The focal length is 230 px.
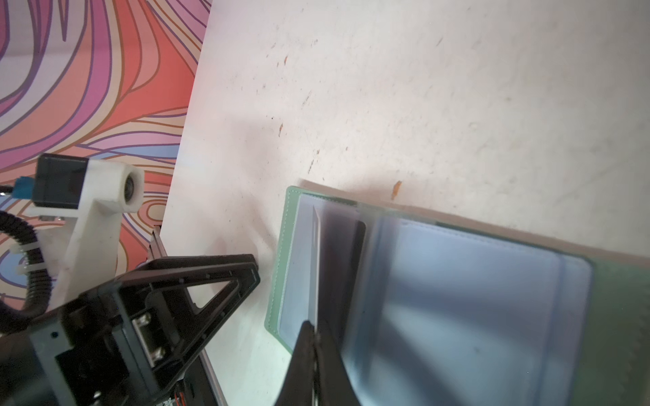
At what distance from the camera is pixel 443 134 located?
0.346ft

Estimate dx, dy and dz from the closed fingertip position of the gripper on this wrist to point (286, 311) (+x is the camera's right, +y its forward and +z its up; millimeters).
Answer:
(-16, 62, -20)

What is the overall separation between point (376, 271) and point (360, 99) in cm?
9.8

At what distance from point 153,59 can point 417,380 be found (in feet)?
1.871

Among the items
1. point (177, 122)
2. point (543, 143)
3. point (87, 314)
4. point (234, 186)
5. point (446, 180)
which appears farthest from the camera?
point (177, 122)

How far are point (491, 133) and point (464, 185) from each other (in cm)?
2.2

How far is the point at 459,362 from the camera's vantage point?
0.281ft

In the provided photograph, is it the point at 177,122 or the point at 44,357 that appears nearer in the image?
the point at 44,357

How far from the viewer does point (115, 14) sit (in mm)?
379

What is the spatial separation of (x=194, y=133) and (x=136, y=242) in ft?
0.909

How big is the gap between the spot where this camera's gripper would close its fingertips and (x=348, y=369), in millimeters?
45

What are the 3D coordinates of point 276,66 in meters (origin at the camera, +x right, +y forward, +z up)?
(-0.034, 0.221, 0.124)

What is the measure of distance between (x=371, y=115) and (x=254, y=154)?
132mm

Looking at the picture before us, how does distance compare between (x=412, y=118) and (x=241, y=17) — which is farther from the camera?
(x=241, y=17)

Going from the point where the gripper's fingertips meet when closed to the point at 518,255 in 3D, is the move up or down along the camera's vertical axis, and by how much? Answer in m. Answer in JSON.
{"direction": "up", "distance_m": 0.033}

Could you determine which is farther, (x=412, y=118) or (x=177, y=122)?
(x=177, y=122)

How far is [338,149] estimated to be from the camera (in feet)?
0.495

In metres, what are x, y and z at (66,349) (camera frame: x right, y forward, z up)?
(-0.117, 0.108, -0.066)

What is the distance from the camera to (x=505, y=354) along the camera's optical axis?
7.8 cm

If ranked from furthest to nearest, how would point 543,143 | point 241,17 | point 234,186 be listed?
point 241,17
point 234,186
point 543,143

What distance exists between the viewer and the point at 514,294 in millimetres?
78

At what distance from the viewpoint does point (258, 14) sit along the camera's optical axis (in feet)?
0.876

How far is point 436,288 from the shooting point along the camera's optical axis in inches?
3.68

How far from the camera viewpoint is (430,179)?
0.107m

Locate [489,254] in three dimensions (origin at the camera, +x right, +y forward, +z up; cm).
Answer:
(6.5, 8.3, -1.8)

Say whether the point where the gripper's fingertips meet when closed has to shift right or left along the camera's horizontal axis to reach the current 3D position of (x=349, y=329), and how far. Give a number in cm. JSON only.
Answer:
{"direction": "right", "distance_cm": 2.1}

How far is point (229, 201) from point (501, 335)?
24.3 cm
